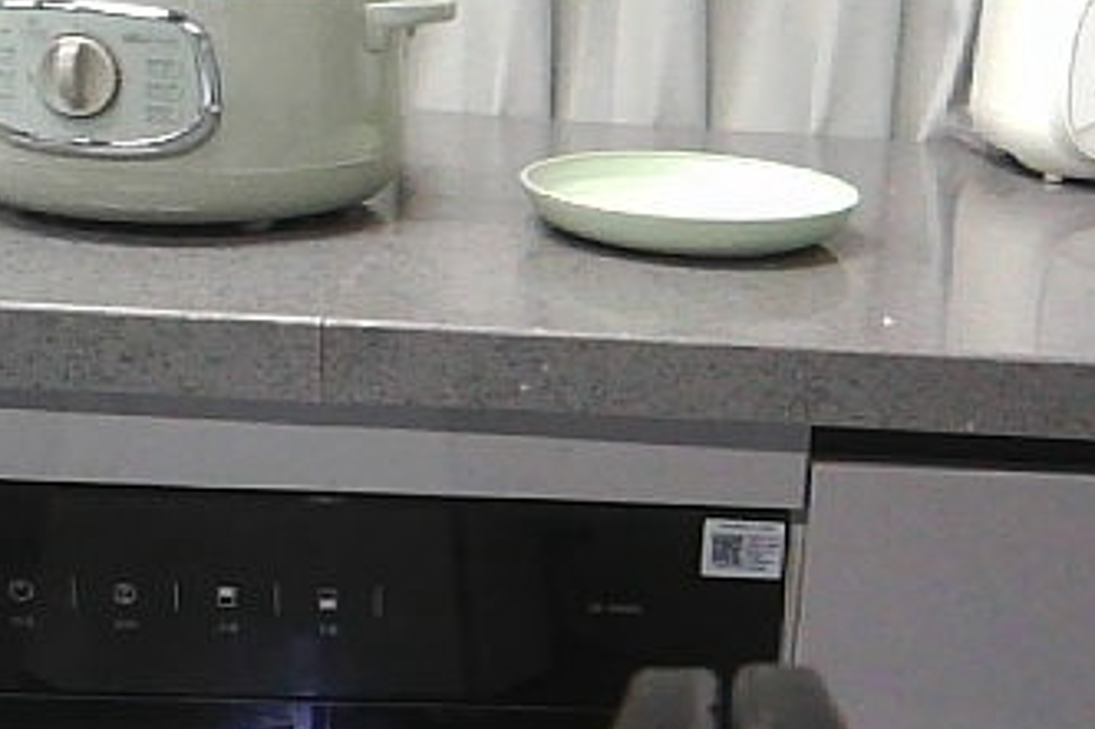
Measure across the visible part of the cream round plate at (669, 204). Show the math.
Real size ≈ 18.5 cm
Edge pixels: (535, 204), (855, 204)
Size in the image = 855 - 535 = 320 px
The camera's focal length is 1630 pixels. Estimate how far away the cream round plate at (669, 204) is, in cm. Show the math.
Distance = focal length * real size / size in the image = 1630 * 18.5 / 320 = 94.2 cm
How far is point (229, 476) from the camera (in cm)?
75.7
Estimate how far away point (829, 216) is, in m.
0.900
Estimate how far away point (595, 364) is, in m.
0.747
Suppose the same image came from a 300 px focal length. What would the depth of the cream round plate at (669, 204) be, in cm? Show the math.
Distance = focal length * real size / size in the image = 300 * 18.5 / 320 = 17.3 cm
